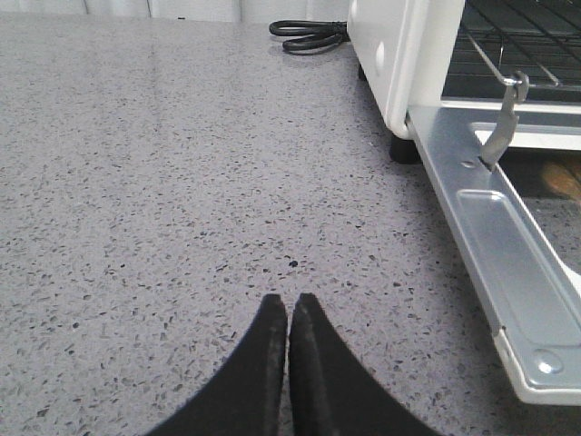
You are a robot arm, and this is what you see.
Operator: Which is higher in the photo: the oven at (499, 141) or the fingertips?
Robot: the oven at (499, 141)
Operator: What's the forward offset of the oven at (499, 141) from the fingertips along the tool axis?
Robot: 0.095 m
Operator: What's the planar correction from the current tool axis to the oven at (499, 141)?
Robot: right by 0.093 m; up by 0.027 m
